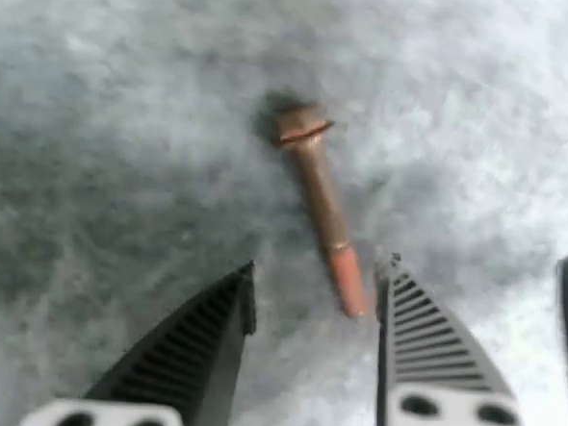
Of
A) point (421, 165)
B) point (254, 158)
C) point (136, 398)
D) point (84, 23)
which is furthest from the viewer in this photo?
point (421, 165)

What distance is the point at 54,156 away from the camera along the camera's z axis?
116mm

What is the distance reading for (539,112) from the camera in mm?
169

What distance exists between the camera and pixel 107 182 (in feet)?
0.397

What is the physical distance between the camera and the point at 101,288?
4.90 inches

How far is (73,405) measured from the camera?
7.4cm

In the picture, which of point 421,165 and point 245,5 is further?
point 421,165

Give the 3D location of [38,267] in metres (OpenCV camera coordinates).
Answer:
(-0.067, 0.015, 0.118)

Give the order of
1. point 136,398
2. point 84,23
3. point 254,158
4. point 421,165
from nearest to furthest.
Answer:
point 136,398 → point 84,23 → point 254,158 → point 421,165

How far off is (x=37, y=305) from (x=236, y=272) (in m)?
0.055

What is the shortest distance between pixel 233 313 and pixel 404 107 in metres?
0.090

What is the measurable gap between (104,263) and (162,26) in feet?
0.225

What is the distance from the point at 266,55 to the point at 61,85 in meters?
0.057

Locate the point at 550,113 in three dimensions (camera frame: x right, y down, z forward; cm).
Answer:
(10.4, -3.9, 17.1)

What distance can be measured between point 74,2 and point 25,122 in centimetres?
3.4

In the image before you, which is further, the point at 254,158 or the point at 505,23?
the point at 505,23

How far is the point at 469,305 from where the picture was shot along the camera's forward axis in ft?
0.561

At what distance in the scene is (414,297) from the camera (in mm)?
109

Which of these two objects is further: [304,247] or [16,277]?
[304,247]

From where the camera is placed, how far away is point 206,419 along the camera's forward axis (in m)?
0.084

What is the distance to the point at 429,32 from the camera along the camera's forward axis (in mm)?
148

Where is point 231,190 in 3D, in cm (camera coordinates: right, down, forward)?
(-1.6, -0.7, 13.3)

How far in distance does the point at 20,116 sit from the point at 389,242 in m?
0.119
